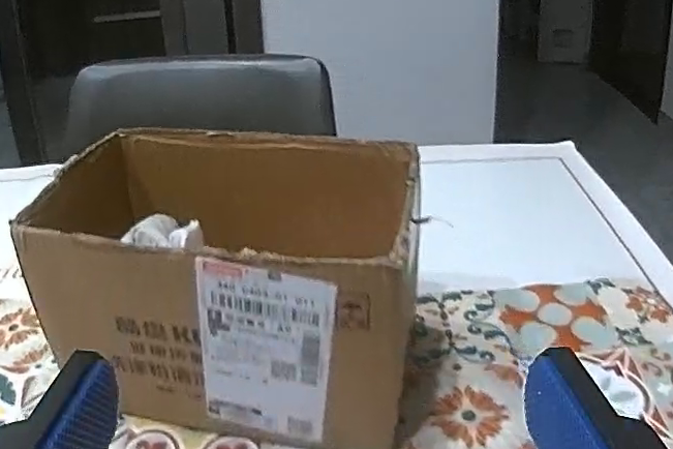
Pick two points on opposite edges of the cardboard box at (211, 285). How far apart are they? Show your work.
True size ≈ 20.5 cm
Edges: (202, 428), (222, 133)
Size in pixels = √((222 - 202)² + (428 - 133)²) = 296 px
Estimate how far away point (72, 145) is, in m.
0.831
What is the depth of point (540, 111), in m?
2.910
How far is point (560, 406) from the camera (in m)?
0.097
